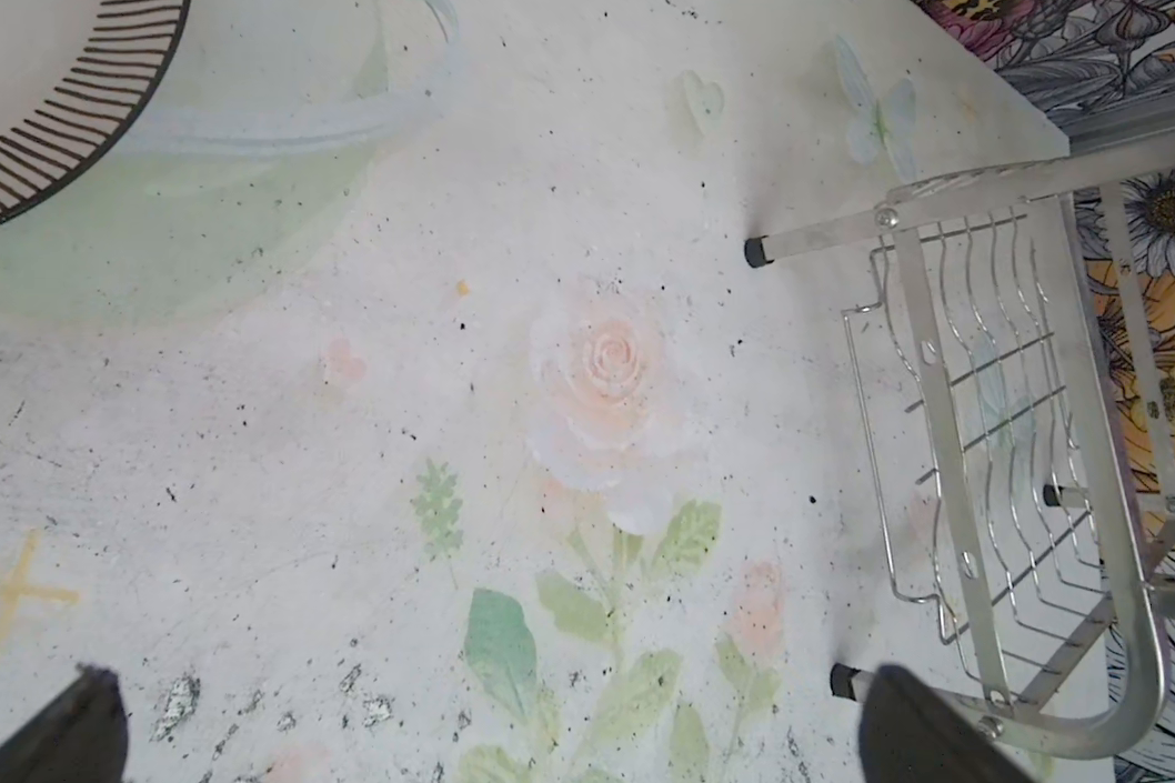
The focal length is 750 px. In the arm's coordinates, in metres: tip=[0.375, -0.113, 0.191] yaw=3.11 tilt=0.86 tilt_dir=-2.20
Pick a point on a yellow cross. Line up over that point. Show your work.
Yellow cross: pixel (10, 589)
Spot straight below the gripper: (182, 567)
Error right in the image ≈ -0.046 m
Error up in the image ≈ -0.001 m
Image right, in the arm's axes = (cos(yaw), sin(yaw)) = (cos(3.11), sin(3.11)) = (-1.000, 0.032)
Image up, in the arm's axes = (-sin(yaw), cos(yaw)) = (-0.032, -1.000)
Move = error right · image right + error up · image up = -0.046 · (-1.000, 0.032) + (-0.001) · (-0.032, -1.000) = (0.046, 0.000) m
New position = tip + move = (0.375, -0.113) + (0.046, 0.000) = (0.421, -0.113) m
Length of the move = √(0.046² + 0.000²) = 0.046 m
Lined up before moving (within 0.02 m)? 0.046 ≥ 0.02, so no
